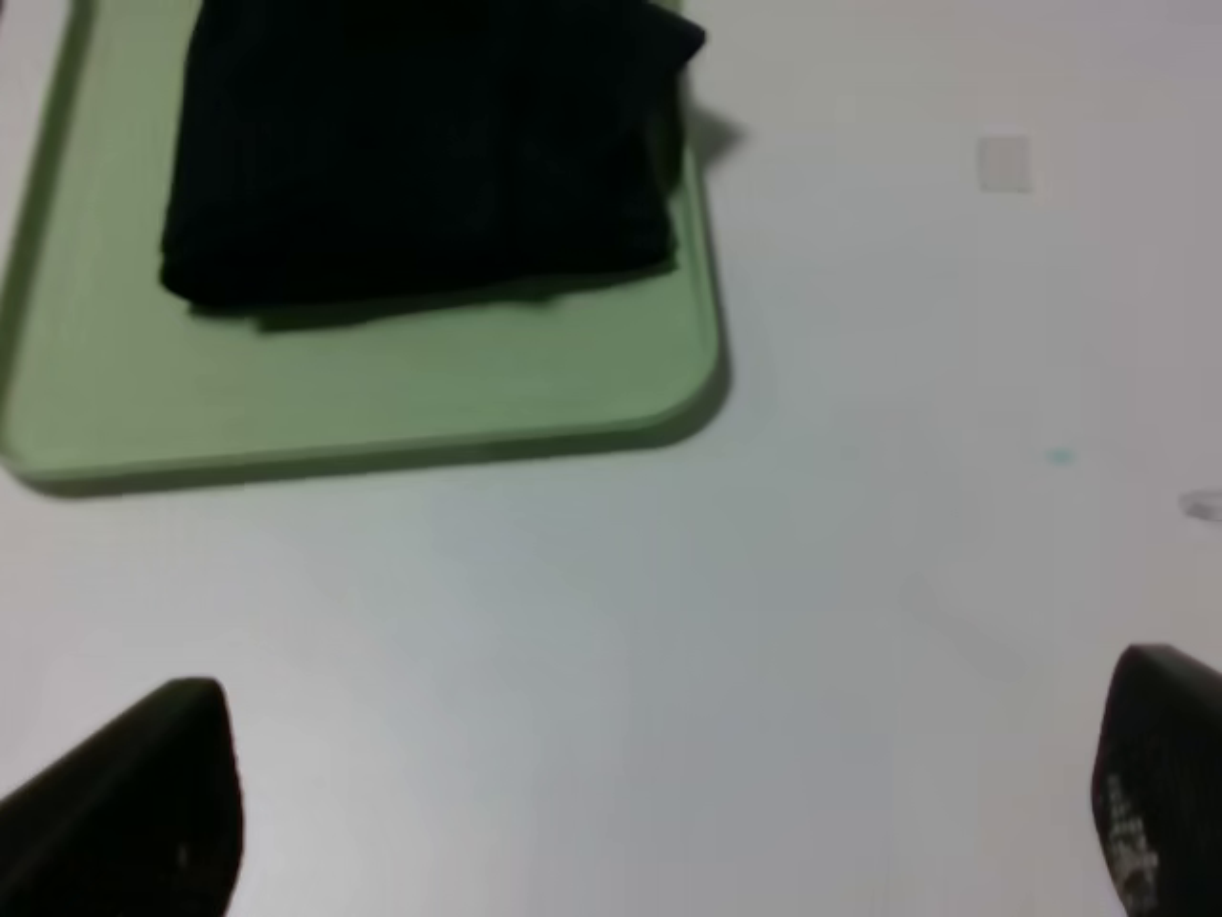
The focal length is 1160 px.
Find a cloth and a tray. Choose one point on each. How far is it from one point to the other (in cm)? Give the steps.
Cloth: at (379, 148), depth ~ 40.3 cm
Tray: at (128, 392), depth ~ 41.4 cm
Difference in the image plane ~ 12.3 cm
Depth difference = 41.4 - 40.3 = 1.1 cm
Total distance = sqrt(difference in the image plane**2 + depth difference**2) = sqrt(12.3**2 + 1.1**2) = 12.3 cm
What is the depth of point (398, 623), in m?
0.372
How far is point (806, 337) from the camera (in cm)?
42.1
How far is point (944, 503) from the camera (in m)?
0.386
